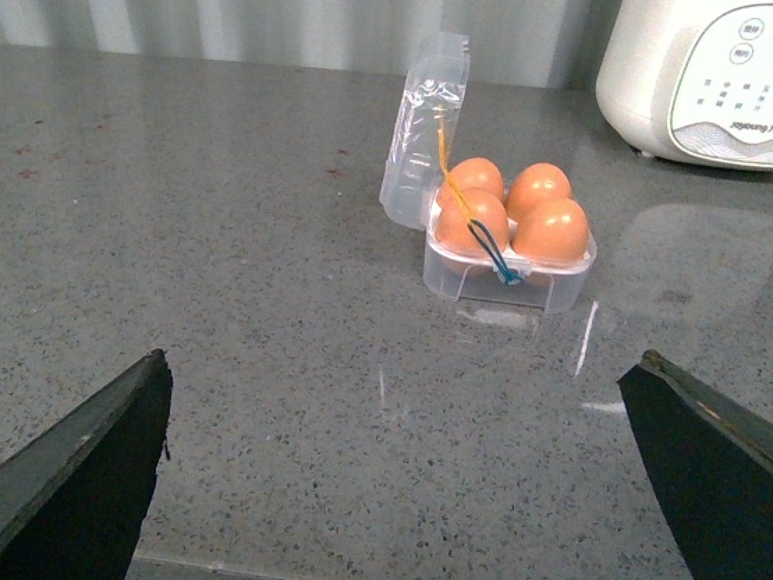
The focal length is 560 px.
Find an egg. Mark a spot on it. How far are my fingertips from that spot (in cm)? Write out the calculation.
Where the fingertips would meet: at (396, 371), depth: about 10.2 cm
Egg: at (553, 230), depth: about 31.2 cm
Ahead = object depth - fingertip depth = 31.2 - 10.2 = 21.0 cm
Right of the fingertips: about 10.7 cm
Down from the fingertips: about -3.4 cm
Total distance = sqrt(ahead^2 + right^2 + down^2) = sqrt(21.0^2 + 10.7^2 + (-3.4)^2) = 23.8 cm
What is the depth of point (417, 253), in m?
0.38
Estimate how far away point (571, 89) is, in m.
0.76
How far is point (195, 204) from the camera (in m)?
0.42
